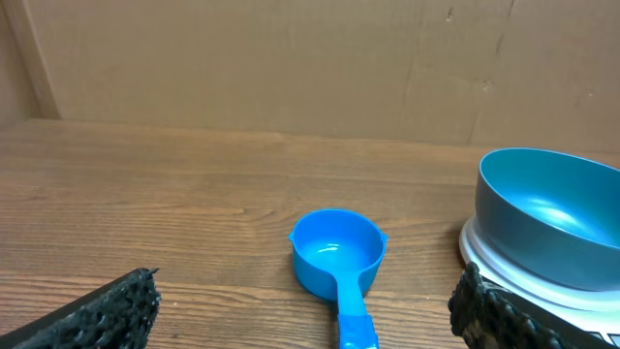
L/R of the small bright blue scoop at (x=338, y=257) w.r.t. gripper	right
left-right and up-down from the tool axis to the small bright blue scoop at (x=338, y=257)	right by 2.9 centimeters, down by 15.1 centimeters
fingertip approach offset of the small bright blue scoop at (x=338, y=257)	18.9 centimeters
